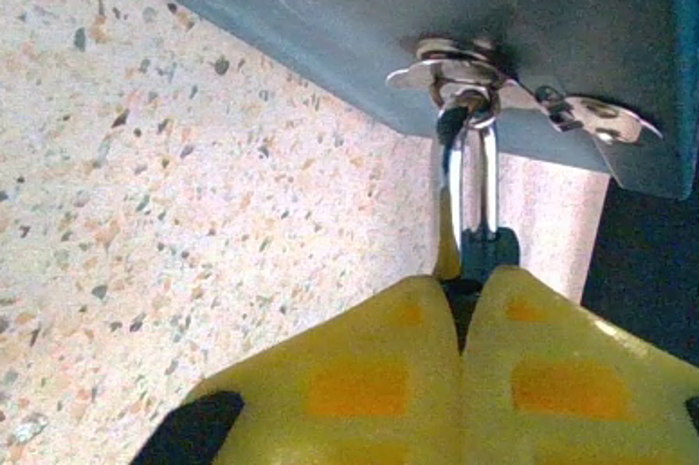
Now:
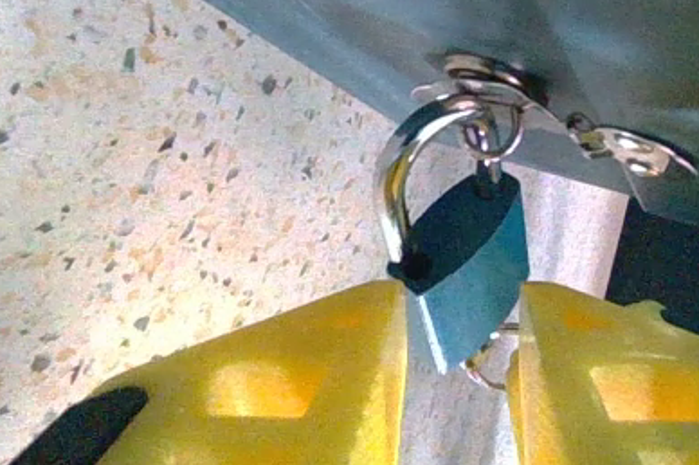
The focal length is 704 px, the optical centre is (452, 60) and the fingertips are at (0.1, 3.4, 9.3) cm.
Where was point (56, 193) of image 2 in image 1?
[10, 165]
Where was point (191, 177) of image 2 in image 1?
[146, 153]
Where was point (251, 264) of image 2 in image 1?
[209, 237]
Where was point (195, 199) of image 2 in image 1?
[150, 173]
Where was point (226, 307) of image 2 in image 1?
[185, 278]
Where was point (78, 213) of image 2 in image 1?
[33, 184]
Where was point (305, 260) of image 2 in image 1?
[265, 236]
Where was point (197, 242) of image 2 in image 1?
[153, 215]
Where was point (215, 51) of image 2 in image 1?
[165, 32]
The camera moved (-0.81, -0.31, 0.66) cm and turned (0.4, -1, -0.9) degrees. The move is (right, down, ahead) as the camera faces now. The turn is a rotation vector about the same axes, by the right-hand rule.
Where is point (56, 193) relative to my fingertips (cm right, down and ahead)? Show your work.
In image 1: (10, 165)
Lens distortion: small
Corrected for the turn = (10, 165) rotated by (-0.4, 1, 0.9) degrees = (25, 162)
Shift in x = 25 - 56 = -31 px
Pixels from centre = 25 - 452 = -427 px
Depth = (focal length * move right - pixels from centre * move ahead) / shift = (704 * (-0.81) - (-427) * 0.66) / (-31) = (-570.24 - (-281.82)) / (-31) = -288.42 / (-31) = 9.3 cm
Right of the camera = (x - centre x) * depth / focal length = (56 - 452) * 9.3 / 704 = -5.2 cm
Down from the camera = (y - centre y) * depth / focal length = (193 - 60) * 9.3 / 704 = 1.8 cm
From the fingertips = (right, down, depth) - fingertips = (-5.2, 1.8, 9.3) - (0.1, 3.4, 9.3) = (-5.3, -1.6, 0.0) cm
Is that point where the fingertips would close? no
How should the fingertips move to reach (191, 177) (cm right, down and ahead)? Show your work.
In image 1: (146, 153)
Lens distortion: small
Corrected for the turn = (146, 153) rotated by (-0.4, 1, 0.9) degrees = (159, 153)
Shift in x = 159 - 191 = -32 px
Pixels from centre = 159 - 452 = -293 px
Depth = (focal length * move right - pixels from centre * move ahead) / shift = (704 * (-0.81) - (-293) * 0.66) / (-32) = (-570.24 - (-193.38)) / (-32) = -376.86 / (-32) = 11.8 cm
Right of the camera = (x - centre x) * depth / focal length = (191 - 452) * 11.8 / 704 = -4.4 cm
Down from the camera = (y - centre y) * depth / focal length = (177 - 60) * 11.8 / 704 = 2.0 cm
From the fingertips = (right, down, depth) - fingertips = (-4.4, 2.0, 11.8) - (0.1, 3.4, 9.3) = (-4.5, -1.4, 2.5) cm
Is that point where the fingertips would close? no
